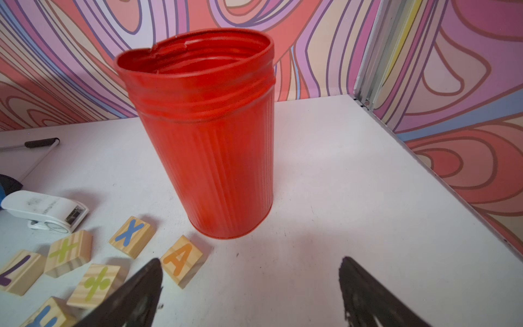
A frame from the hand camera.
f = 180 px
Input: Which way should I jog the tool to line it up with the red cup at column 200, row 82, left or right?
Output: left
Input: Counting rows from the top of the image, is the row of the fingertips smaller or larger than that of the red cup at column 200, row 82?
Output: larger
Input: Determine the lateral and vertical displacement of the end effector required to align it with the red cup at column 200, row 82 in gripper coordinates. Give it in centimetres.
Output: left 2.7cm and up 8.1cm
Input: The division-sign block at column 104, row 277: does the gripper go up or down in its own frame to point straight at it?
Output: down
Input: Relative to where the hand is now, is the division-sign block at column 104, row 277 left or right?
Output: left
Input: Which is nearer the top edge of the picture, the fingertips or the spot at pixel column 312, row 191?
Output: the spot at pixel column 312, row 191
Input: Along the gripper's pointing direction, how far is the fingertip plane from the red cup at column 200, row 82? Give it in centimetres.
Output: about 3.6cm
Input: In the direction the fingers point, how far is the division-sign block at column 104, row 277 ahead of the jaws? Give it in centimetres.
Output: about 3.9cm
